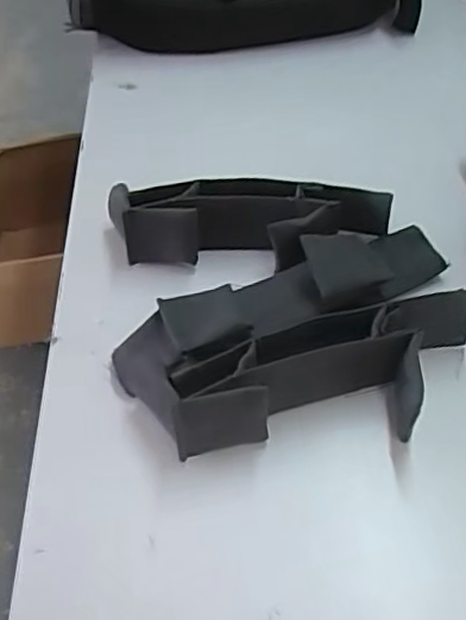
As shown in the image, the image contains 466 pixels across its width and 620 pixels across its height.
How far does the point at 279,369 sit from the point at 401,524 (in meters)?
0.10

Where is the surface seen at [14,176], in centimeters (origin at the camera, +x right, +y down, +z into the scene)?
(-54.1, -33.2, 167.8)

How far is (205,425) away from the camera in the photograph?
14.48 inches

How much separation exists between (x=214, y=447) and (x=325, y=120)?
0.38 m

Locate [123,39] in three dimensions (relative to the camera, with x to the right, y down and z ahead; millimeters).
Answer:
(-116, -286, 715)

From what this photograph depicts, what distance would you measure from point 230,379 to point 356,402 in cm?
8.7

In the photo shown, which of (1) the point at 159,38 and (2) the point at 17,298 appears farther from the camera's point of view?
(2) the point at 17,298

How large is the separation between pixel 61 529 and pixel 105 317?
0.14 m

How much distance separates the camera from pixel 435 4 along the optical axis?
73.6cm

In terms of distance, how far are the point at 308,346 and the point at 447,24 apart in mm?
499

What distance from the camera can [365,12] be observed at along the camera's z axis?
2.362 feet

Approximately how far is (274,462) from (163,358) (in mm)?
87

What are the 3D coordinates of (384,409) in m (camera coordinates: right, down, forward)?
(0.088, 0.058, 0.399)

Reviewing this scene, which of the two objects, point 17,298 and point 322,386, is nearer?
point 322,386

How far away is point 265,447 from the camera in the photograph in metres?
0.39

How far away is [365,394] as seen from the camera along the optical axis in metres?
0.41

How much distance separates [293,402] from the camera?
1.317 ft

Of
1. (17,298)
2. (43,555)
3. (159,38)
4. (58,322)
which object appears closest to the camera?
(43,555)

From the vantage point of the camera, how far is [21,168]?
165.8 cm

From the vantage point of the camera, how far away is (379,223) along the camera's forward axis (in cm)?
49.1

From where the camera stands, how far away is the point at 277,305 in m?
0.43

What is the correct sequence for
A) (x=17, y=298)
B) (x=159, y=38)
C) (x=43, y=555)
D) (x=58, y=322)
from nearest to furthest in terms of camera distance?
(x=43, y=555)
(x=58, y=322)
(x=159, y=38)
(x=17, y=298)

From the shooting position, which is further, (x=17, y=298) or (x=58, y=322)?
(x=17, y=298)
